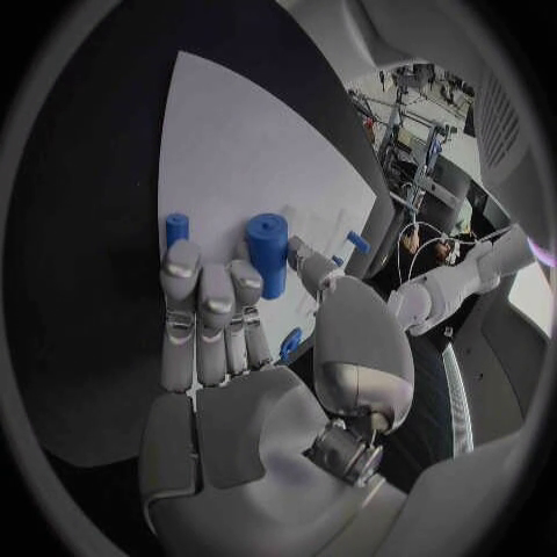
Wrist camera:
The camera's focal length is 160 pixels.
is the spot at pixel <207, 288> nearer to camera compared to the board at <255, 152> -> yes
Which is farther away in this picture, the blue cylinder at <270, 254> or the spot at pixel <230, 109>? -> the blue cylinder at <270, 254>
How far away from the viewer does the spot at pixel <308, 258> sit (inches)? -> 4.2 inches
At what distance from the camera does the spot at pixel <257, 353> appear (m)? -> 0.106 metres
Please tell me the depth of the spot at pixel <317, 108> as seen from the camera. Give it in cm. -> 10.4 centimetres
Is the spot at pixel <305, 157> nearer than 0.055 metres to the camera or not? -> no
